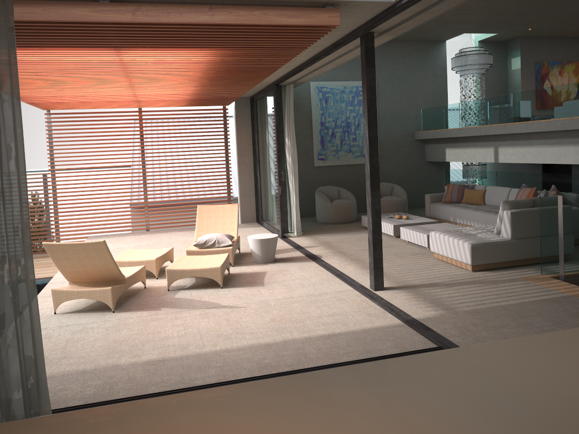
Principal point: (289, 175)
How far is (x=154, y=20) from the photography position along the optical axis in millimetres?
4055

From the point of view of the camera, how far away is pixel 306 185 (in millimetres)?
12185

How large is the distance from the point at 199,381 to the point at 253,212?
26.8 feet

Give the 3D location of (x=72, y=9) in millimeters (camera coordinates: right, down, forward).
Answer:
(-1694, -1288, 3894)

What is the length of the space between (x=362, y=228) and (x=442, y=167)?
404 cm

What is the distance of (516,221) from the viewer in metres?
6.45

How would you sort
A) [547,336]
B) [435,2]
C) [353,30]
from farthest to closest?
1. [353,30]
2. [435,2]
3. [547,336]

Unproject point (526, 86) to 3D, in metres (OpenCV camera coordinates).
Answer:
(6.20, -2.33, 13.06)

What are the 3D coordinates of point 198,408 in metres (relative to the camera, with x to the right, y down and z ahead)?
(-0.28, 0.71, 1.52)

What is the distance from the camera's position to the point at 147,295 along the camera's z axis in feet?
19.9

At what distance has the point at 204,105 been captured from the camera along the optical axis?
1124cm

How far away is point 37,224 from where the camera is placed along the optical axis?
37.2ft

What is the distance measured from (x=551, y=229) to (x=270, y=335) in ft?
12.4

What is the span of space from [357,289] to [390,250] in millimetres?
2207

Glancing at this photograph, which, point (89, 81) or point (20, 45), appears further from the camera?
point (89, 81)

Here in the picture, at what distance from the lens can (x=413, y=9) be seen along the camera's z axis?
4759 mm

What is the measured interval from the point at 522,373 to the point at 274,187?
832 cm

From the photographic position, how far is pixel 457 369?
5.57 ft

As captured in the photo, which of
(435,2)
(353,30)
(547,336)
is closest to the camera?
(547,336)

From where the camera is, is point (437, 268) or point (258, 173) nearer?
point (437, 268)

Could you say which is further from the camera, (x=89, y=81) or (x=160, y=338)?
(x=89, y=81)

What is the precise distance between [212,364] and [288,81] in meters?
6.28

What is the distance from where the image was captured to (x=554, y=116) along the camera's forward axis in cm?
857
